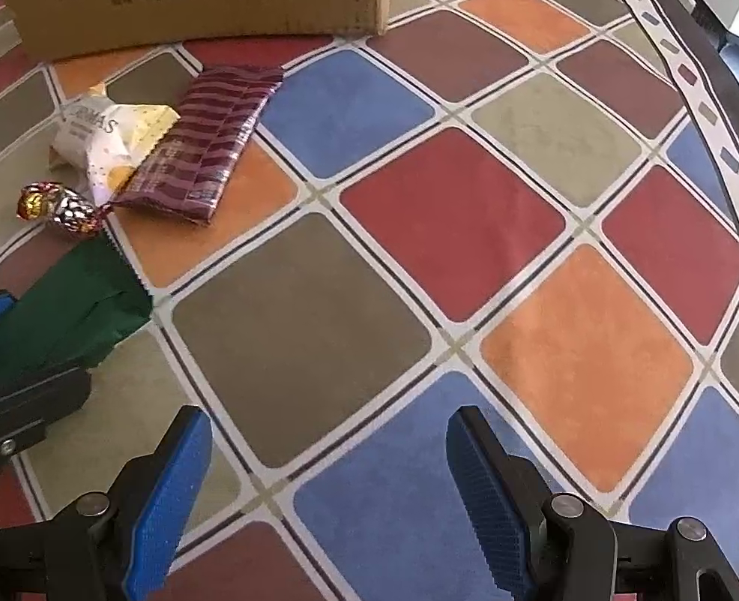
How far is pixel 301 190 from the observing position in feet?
0.566

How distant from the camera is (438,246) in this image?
0.535ft

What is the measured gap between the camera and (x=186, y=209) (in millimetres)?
161

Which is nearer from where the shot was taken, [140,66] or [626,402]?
[626,402]

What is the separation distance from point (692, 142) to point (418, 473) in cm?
22.0

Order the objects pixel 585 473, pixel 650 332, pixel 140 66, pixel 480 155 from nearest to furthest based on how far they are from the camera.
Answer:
pixel 585 473, pixel 650 332, pixel 480 155, pixel 140 66

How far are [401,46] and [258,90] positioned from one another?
3.22 inches

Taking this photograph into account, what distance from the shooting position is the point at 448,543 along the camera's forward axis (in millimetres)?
120

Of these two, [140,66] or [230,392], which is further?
[140,66]

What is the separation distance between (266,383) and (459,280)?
73mm

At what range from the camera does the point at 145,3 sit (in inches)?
7.39

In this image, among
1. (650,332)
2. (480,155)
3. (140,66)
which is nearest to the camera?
(650,332)

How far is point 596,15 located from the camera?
0.806ft

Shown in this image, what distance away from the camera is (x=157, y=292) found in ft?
0.504

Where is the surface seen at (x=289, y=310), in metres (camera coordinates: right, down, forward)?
(-0.026, 0.003, 0.152)

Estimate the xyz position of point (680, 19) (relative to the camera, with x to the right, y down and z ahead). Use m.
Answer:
(0.260, -0.221, 0.259)

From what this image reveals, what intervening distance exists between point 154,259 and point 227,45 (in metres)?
0.137

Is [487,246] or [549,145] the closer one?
[487,246]

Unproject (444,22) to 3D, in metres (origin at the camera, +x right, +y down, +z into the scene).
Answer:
(0.046, -0.157, 0.228)

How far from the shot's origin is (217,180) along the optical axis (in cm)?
16.6

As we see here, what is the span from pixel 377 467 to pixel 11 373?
0.423 ft

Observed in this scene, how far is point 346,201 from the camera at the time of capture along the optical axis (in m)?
0.171

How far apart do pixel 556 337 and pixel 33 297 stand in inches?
7.28
